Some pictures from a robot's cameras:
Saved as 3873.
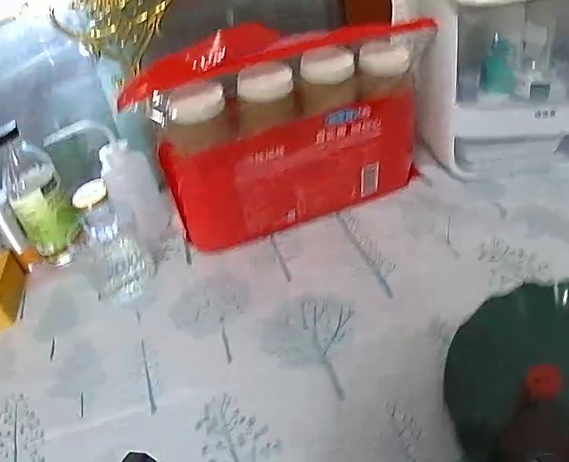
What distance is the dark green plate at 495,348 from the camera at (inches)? Approximately 14.9 inches
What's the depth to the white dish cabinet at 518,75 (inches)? Approximately 20.3 inches
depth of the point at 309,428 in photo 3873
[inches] Approximately 14.4 inches
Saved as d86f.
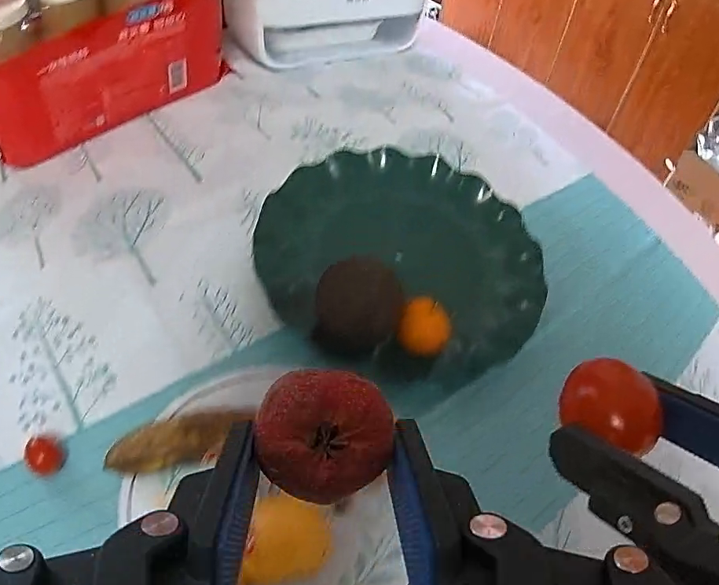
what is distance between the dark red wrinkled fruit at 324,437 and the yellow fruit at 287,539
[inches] Approximately 6.5 inches
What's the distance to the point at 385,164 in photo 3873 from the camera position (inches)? Approximately 21.8 inches
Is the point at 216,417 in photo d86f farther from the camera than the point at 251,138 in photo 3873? No
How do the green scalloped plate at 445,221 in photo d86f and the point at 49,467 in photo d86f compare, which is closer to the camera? The point at 49,467 in photo d86f
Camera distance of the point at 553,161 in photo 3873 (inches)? Approximately 23.4 inches
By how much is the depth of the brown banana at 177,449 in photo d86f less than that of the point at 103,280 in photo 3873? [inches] 10.1 inches
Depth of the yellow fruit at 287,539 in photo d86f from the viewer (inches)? Approximately 9.0 inches
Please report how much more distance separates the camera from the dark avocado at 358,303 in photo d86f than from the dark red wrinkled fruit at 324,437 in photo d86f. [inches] Approximately 8.2 inches
